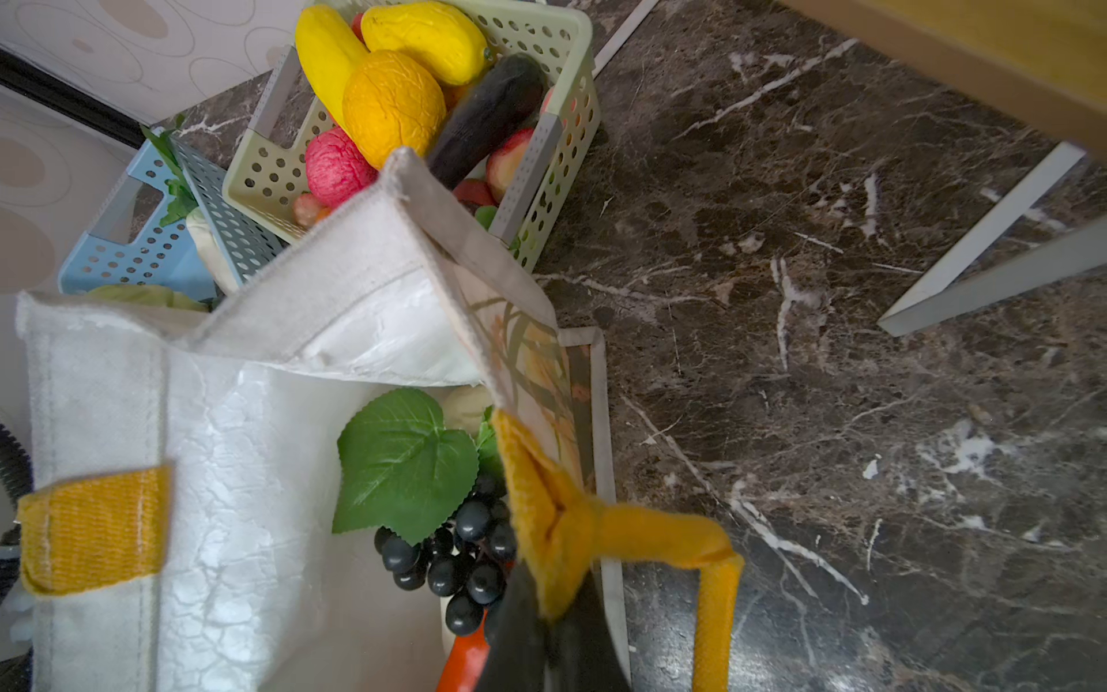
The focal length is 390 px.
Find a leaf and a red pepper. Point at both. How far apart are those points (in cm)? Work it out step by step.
Leaf: pixel (401, 461), depth ≈ 21.3 cm
Red pepper: pixel (464, 664), depth ≈ 20.9 cm
Difference across the image ≈ 10.8 cm
Depth difference = 21.3 − 20.9 = 0.4 cm
Distance = √(difference across the image² + depth difference²) = √(10.8² + 0.4²) = 10.8 cm
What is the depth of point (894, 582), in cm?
21.3
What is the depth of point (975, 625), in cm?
20.0
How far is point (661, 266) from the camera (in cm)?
28.5
